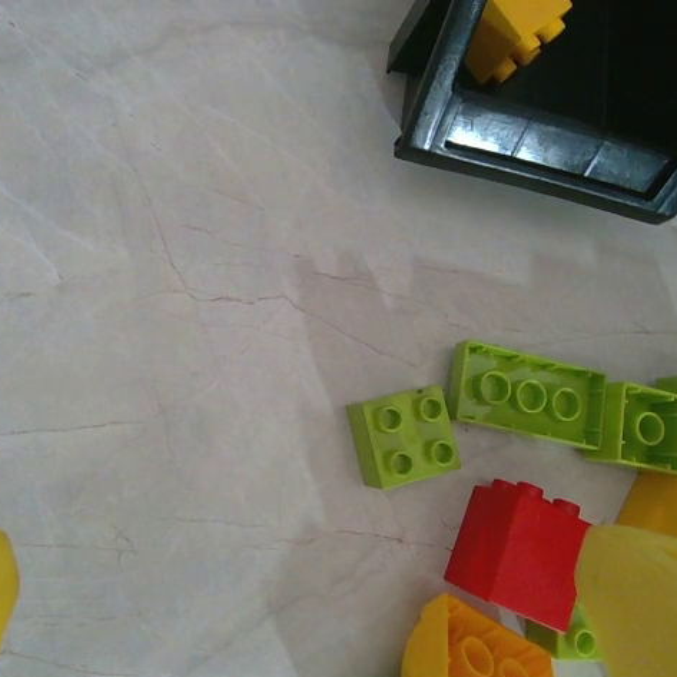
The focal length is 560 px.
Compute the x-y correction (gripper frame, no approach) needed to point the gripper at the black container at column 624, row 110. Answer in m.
right 0.150; up 0.057

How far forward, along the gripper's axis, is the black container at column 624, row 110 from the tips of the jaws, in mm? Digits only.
202

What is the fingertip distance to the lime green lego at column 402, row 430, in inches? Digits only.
4.5

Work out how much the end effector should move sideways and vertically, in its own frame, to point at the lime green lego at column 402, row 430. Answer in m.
right 0.039; down 0.043

